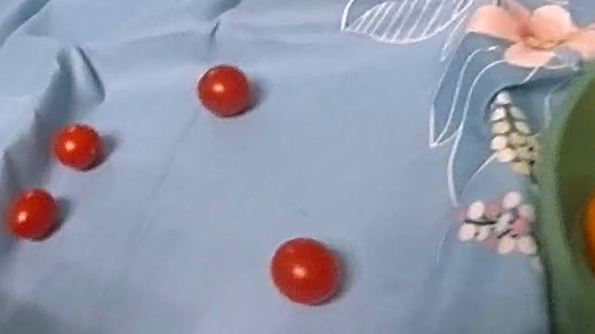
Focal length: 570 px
Which is further off, the light blue flowered cloth near (409, 6) or the dark red tomato near (305, 270)? the light blue flowered cloth
What would you say the width of the dark red tomato near (305, 270) is? approximately 1.1 in
From the light blue flowered cloth near (409, 6), how far is the dark red tomato near (305, 270)? approximately 7.5 in
